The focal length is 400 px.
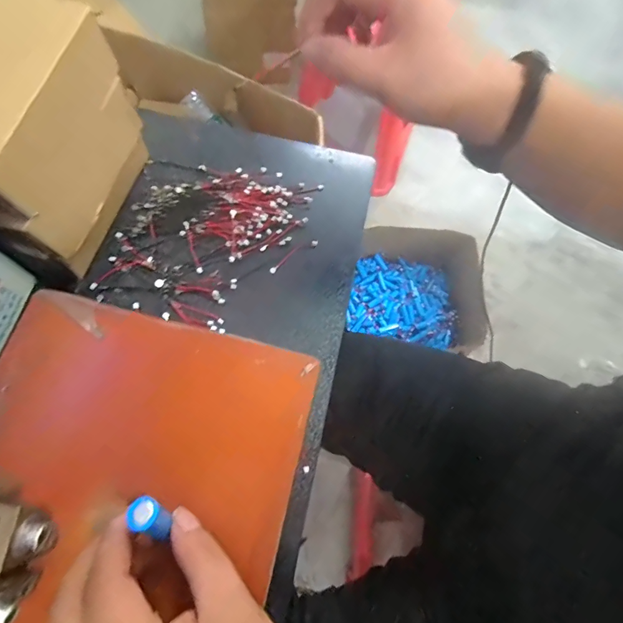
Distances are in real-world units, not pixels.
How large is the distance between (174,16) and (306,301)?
186.3 cm

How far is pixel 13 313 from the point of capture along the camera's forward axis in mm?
313

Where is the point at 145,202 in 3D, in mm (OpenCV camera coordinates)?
(-176, -116, 426)

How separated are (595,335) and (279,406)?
1.166 meters

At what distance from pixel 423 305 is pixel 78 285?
0.783 m

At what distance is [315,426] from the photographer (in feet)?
1.200

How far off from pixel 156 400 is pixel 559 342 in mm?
1182

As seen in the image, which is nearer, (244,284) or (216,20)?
(244,284)

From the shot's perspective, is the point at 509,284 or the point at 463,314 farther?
the point at 509,284

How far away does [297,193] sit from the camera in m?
0.445

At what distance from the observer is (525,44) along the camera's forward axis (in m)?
1.663

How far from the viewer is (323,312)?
40.1 cm

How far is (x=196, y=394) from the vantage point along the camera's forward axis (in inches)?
10.34

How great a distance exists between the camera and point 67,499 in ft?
0.705

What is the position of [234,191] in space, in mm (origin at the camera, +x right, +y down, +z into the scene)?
(-83, -130, 433)

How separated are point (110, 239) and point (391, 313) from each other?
26.29 inches

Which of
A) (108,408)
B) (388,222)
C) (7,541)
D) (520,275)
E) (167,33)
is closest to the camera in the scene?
(7,541)

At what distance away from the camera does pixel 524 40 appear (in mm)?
1657

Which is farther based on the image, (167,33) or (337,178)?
(167,33)

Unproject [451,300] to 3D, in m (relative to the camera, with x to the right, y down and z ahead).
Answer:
(0.360, -0.027, 1.026)

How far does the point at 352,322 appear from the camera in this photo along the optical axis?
928mm

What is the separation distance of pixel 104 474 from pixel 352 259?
29.3 cm

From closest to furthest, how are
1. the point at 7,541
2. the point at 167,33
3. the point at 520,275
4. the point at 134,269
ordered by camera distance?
the point at 7,541 < the point at 134,269 < the point at 520,275 < the point at 167,33
